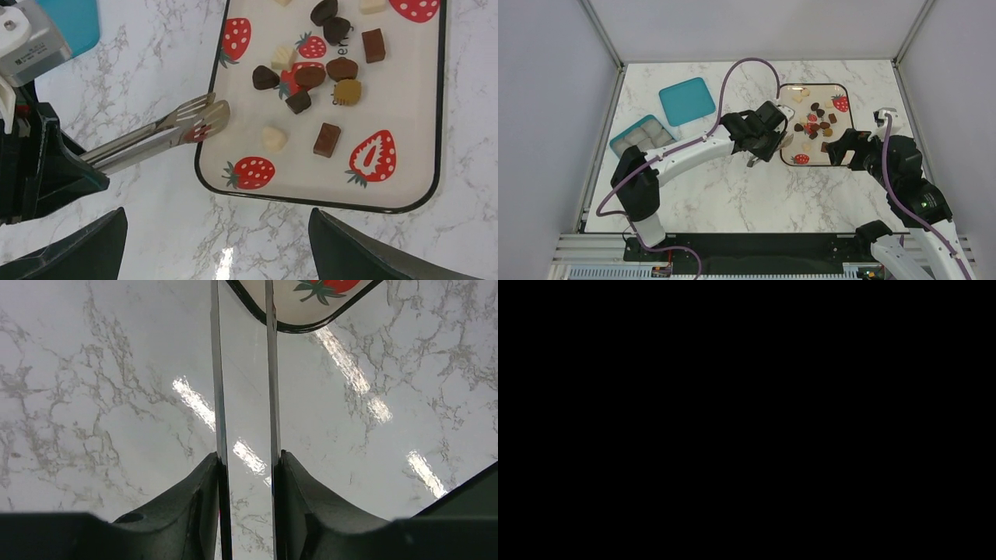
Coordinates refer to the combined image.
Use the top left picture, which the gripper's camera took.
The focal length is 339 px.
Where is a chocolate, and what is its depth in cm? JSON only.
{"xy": [310, 77], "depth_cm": 39.8}
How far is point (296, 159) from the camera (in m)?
0.392
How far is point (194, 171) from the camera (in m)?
0.439
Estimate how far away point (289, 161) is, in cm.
39.5
